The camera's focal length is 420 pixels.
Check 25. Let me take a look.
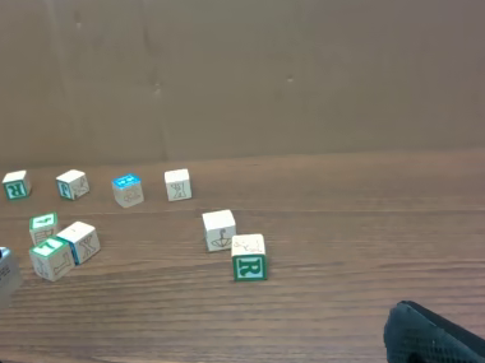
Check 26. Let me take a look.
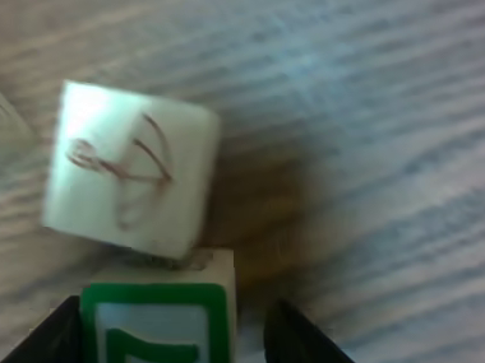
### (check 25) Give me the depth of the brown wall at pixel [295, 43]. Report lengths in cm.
56.7 cm

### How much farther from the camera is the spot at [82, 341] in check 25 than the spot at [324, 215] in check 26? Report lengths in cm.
22.1 cm

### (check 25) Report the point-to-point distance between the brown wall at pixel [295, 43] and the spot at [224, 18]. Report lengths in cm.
10.1 cm

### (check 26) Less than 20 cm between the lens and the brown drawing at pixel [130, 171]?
yep

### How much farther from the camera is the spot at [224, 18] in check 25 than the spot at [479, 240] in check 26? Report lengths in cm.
44.6 cm

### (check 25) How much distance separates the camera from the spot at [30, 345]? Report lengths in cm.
32.6 cm

